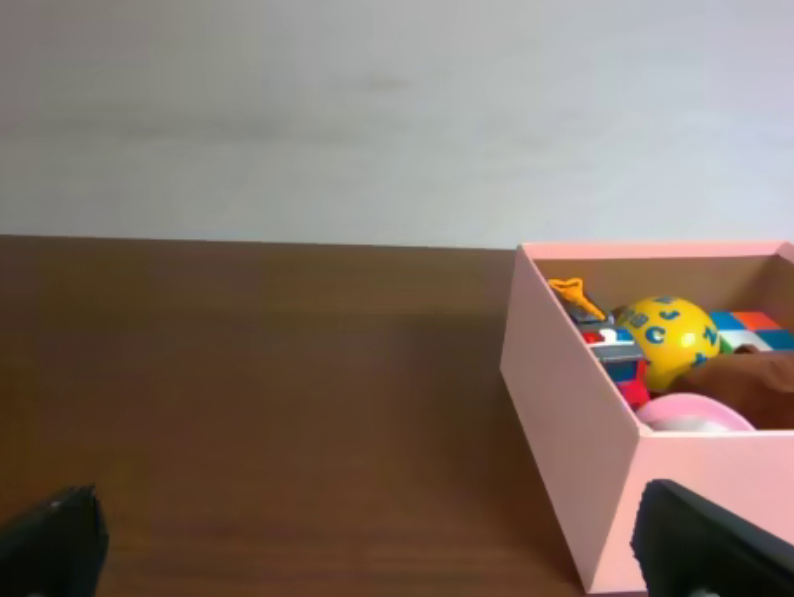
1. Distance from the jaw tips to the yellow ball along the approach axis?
Approx. 24.3 cm
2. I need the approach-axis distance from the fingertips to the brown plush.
Approx. 17.3 cm
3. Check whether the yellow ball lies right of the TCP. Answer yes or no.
Yes
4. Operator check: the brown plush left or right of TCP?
Right
